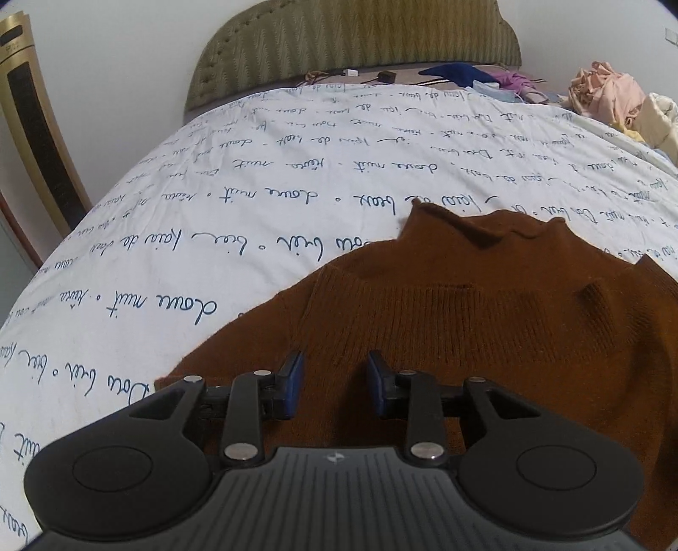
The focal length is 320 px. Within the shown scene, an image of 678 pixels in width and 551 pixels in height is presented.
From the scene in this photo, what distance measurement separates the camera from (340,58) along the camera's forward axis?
1010mm

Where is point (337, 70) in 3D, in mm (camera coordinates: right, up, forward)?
(14, 815, 1030)

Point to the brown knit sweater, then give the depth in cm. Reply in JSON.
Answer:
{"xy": [487, 322], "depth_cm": 18.7}

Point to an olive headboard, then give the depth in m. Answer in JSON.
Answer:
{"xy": [352, 47], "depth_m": 0.999}

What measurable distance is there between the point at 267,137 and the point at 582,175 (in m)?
0.459

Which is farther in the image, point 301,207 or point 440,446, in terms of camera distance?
point 301,207

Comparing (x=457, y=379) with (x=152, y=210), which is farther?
(x=152, y=210)

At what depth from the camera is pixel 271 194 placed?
292mm

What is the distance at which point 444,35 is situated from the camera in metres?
1.156

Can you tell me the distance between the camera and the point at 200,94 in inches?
32.98

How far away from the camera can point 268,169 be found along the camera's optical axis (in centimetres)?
32.7

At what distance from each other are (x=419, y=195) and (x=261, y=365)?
0.219 meters

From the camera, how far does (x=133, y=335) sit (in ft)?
0.614

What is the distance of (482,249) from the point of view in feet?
0.765

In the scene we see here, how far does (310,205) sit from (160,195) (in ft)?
0.573

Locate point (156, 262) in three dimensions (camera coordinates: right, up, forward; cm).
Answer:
(-14.5, 1.6, 23.1)

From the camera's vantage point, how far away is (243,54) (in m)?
0.823

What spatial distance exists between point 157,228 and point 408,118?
400 mm

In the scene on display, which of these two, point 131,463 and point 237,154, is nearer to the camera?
point 131,463
